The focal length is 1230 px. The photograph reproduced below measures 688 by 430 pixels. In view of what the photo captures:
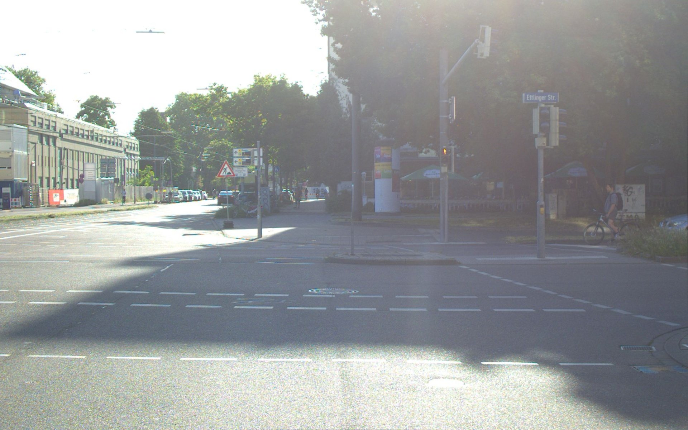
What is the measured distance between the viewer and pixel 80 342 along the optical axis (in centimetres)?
1256

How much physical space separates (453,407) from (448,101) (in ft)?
124

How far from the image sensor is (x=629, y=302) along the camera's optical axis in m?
17.5

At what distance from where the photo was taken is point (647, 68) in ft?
158

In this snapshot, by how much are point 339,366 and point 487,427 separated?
2.84m

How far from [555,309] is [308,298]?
12.1ft

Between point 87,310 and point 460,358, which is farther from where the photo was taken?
point 87,310

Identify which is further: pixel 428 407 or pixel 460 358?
pixel 460 358

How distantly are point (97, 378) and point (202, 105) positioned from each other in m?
69.1

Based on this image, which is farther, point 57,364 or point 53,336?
point 53,336

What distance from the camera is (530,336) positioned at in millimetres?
13778

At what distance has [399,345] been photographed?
12738mm

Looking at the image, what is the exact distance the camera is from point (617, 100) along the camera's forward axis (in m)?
44.8

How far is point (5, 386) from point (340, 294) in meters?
9.09

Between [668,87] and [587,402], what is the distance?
3437cm

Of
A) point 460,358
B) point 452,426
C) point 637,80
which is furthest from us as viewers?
point 637,80

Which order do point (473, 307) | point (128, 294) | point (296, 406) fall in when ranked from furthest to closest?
point (128, 294)
point (473, 307)
point (296, 406)

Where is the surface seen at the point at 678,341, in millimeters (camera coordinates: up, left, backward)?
(-1406, -3644, -13303)

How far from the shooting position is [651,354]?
12.3 m

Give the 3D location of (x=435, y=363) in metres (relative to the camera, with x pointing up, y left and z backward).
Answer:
(-1.41, -0.87, -11.46)

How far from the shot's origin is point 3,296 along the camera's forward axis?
17.4m

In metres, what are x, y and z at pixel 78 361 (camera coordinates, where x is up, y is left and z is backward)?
(-1.37, 2.42, -11.29)

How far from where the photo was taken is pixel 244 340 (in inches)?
511
